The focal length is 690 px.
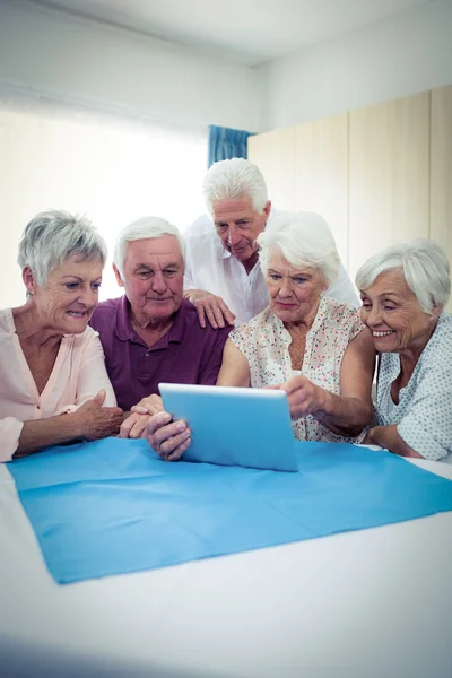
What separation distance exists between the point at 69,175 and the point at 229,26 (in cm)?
159

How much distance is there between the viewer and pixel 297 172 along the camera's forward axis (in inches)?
198

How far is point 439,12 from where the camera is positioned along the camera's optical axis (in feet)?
15.0

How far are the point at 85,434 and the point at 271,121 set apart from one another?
4.90 metres

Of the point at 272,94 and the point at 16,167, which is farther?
the point at 272,94

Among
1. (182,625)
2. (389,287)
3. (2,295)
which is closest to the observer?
(182,625)

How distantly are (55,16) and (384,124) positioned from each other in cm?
238

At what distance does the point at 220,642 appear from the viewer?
2.45 ft

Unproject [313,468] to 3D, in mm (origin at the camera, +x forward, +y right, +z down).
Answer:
(1440, 182, 269)

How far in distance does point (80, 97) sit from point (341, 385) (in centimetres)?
383

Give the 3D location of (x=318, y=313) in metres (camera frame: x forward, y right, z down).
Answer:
(2.06, 0.27, -0.08)

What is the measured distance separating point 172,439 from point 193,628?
2.44ft

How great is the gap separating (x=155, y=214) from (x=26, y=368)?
3.94 metres

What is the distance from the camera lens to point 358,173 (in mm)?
4547

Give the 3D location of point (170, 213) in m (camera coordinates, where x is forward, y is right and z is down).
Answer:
(5.71, -0.46, -1.04)

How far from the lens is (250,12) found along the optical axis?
469 cm

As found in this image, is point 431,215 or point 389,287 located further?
point 431,215

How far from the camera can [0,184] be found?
4.84 meters

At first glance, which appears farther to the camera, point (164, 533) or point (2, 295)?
point (2, 295)

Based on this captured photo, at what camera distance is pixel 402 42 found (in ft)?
15.8

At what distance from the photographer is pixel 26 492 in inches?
50.7

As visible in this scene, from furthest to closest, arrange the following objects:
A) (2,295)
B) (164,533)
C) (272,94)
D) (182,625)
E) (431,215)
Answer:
(272,94) → (2,295) → (431,215) → (164,533) → (182,625)

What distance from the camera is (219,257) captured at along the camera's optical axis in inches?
118
